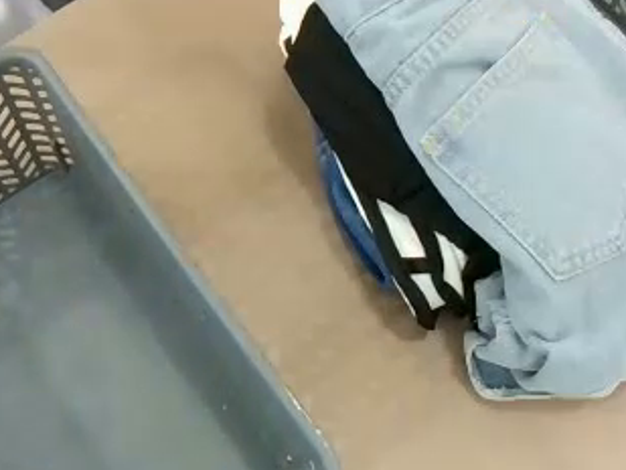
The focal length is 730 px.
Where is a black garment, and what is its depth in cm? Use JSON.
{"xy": [351, 114], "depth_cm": 40.5}
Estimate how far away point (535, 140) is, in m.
0.355
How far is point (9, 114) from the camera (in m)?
0.431
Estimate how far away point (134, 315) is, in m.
0.467
